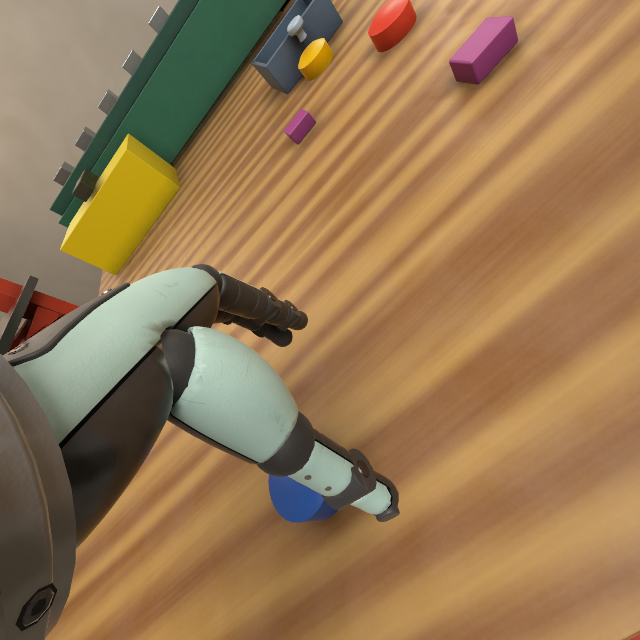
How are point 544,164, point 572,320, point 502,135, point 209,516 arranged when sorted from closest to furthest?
point 572,320
point 544,164
point 502,135
point 209,516

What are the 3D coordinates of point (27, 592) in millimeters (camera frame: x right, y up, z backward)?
(-32, -30, -35)

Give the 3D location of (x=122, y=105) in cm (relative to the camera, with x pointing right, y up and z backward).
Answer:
(-49.7, 54.0, -81.8)

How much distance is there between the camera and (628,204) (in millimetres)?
179

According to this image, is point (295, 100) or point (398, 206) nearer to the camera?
point (398, 206)

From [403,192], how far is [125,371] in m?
0.288

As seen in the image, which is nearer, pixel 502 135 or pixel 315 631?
pixel 315 631

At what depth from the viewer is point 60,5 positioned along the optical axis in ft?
5.818

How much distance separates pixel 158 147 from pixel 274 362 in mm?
868

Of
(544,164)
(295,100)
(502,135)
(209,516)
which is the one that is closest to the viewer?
(544,164)

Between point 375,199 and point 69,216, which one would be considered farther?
point 69,216

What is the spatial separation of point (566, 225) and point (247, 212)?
40.8cm

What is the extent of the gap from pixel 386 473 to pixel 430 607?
0.214ft

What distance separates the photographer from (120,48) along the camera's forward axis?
195.9cm

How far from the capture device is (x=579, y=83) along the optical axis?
0.740ft

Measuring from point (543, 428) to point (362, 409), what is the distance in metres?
0.109

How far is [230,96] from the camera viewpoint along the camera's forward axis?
2.741ft

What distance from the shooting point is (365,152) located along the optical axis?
0.357 metres

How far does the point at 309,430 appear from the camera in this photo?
0.308 ft

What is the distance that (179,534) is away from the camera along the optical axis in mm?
309

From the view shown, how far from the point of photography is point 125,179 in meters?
0.748

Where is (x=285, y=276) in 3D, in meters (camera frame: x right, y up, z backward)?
(-0.038, 0.049, -0.363)

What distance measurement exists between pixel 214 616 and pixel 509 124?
0.438m
